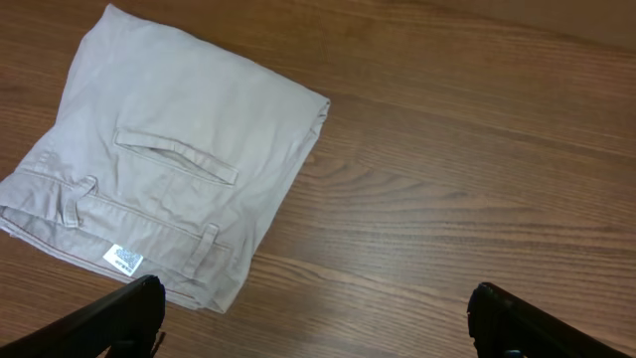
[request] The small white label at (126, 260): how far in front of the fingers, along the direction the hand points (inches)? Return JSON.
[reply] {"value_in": 7.2}
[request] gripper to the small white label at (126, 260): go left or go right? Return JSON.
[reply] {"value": "left"}
